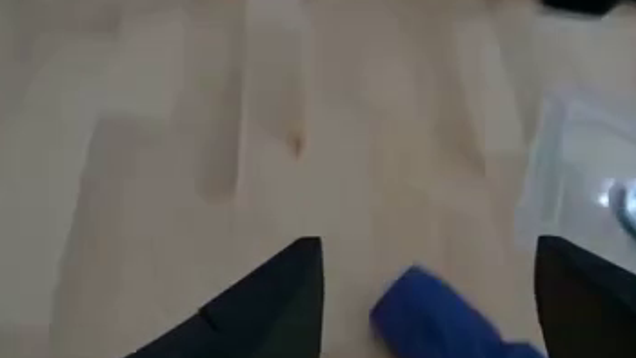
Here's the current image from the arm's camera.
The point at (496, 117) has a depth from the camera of 453 millimeters.
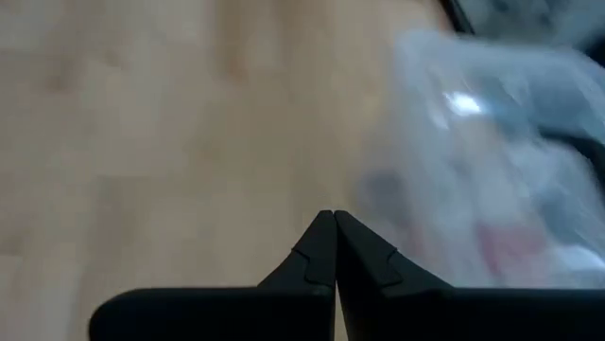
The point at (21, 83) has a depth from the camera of 296 millimeters.
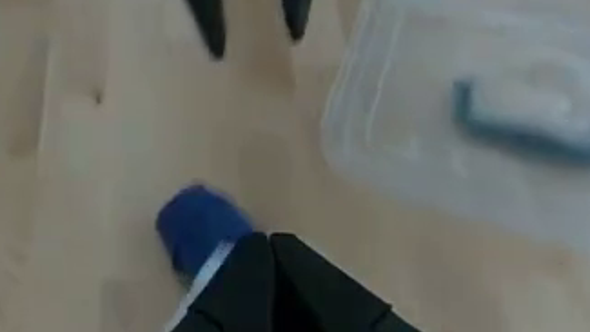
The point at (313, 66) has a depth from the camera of 425 millimeters.
